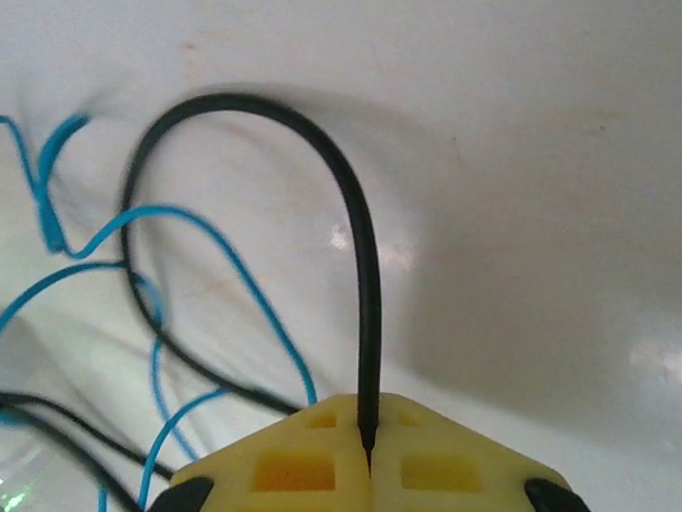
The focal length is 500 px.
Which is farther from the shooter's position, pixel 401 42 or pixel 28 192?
pixel 28 192

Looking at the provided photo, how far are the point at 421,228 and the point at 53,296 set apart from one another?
12.5 centimetres

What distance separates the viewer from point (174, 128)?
3.99 inches

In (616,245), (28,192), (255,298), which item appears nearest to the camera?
(616,245)

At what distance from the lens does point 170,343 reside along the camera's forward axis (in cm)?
13.4

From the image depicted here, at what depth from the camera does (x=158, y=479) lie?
0.18 m

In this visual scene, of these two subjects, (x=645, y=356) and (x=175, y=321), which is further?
(x=175, y=321)

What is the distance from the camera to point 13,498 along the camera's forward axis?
0.27 metres

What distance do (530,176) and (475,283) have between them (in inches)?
0.83

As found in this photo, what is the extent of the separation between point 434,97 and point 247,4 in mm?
35

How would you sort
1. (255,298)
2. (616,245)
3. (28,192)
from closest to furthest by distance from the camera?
(616,245)
(255,298)
(28,192)

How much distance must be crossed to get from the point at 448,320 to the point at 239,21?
0.06m

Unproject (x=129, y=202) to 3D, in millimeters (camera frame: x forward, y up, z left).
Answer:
(117, 12, 48)

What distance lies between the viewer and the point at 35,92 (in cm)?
11.7

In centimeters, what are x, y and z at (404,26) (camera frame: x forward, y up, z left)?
(7.1, 3.3, -0.9)

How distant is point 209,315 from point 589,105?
94mm

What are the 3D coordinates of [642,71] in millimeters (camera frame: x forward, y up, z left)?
(60, 23, -37)

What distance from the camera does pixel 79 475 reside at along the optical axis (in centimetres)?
21.2

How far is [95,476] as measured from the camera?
0.20 metres

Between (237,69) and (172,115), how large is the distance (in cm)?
1.8

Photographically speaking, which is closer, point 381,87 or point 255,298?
point 381,87

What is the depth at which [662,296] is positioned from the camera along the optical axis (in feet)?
0.23

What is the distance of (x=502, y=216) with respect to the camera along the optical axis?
0.08 meters
